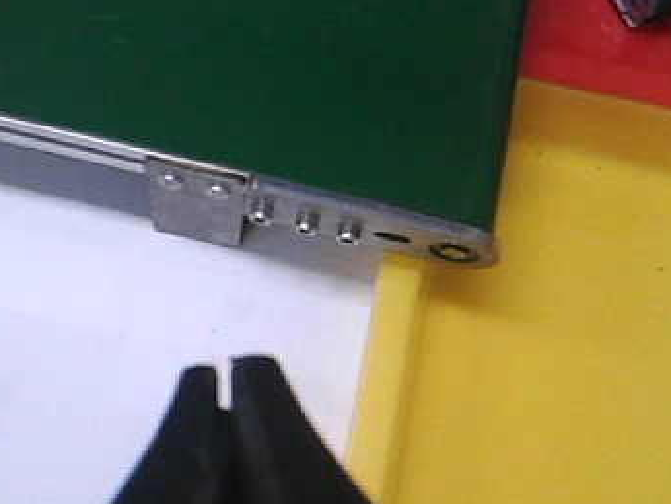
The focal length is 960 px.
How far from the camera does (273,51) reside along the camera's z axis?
30.8 centimetres

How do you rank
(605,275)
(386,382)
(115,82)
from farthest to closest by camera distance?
(605,275), (386,382), (115,82)

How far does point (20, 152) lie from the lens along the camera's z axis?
14.08 inches

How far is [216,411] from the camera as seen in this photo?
100 millimetres

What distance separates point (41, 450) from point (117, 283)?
0.211 feet

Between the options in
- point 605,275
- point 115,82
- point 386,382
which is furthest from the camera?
point 605,275

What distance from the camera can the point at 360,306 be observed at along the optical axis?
1.183ft

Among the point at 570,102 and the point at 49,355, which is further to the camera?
the point at 570,102

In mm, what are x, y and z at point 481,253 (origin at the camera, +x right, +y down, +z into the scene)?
(45, 0, 305)

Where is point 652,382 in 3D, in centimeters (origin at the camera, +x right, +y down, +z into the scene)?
(11.1, 4.5, 36.4)

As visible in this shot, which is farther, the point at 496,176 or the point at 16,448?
the point at 16,448

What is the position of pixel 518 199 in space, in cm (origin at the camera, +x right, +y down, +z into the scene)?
(6.9, -2.1, 37.8)

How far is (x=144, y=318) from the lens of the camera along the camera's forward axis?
349 millimetres

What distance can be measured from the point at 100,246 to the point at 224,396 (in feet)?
0.39

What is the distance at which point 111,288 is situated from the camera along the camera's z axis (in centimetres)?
35.0

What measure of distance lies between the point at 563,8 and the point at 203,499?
360 mm

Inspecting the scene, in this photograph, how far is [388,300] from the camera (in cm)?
33.0

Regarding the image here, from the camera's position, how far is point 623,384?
0.36 metres

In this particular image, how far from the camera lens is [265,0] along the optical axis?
1.027ft

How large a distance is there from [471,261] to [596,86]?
9.7cm

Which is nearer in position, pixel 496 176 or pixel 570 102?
pixel 496 176

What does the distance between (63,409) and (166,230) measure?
74mm
